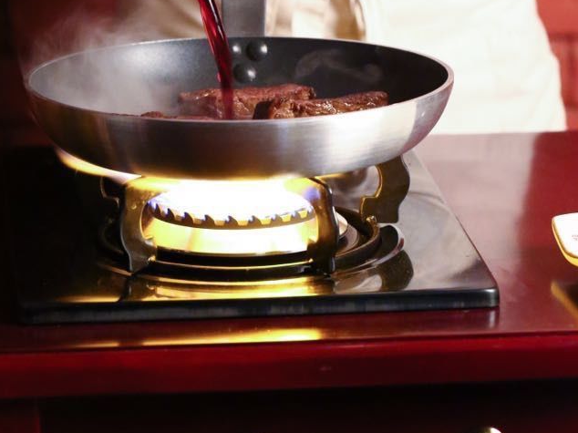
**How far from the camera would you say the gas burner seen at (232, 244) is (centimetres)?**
123.9 centimetres

